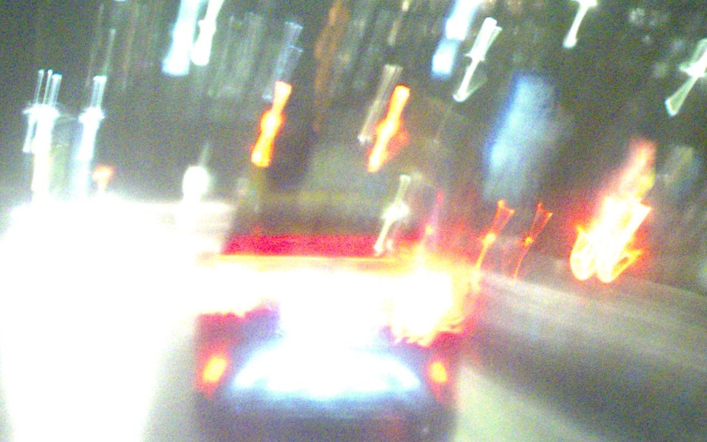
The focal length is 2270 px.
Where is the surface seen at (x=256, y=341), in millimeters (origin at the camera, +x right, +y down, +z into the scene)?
(-582, 718, 13600)

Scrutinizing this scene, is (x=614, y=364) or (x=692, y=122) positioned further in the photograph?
(x=692, y=122)

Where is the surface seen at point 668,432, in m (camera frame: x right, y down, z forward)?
(2.11, 1.40, 15.12)

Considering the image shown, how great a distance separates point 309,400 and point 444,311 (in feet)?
3.18

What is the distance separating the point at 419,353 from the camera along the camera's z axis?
13555 millimetres

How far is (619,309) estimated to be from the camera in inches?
777

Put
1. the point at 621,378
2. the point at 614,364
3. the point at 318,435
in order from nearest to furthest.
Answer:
the point at 318,435 < the point at 621,378 < the point at 614,364

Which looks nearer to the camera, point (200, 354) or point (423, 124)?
point (200, 354)

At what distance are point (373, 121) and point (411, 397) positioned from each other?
2208 cm

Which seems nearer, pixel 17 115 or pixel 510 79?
pixel 510 79

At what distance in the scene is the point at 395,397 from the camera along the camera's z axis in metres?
13.5

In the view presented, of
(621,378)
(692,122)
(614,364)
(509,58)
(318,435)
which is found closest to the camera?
(318,435)

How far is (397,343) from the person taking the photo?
44.6ft

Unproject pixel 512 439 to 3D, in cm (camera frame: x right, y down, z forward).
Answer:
(96, 130, 1355)

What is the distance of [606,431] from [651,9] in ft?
43.1

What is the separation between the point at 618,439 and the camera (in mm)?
14523

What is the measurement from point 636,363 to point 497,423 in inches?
326

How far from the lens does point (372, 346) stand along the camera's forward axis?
13554 mm

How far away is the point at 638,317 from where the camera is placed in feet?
58.1

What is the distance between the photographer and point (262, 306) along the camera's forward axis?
13579 millimetres

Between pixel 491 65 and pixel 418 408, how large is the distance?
2476 cm

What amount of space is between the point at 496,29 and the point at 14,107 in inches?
1079

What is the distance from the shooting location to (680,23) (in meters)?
27.7
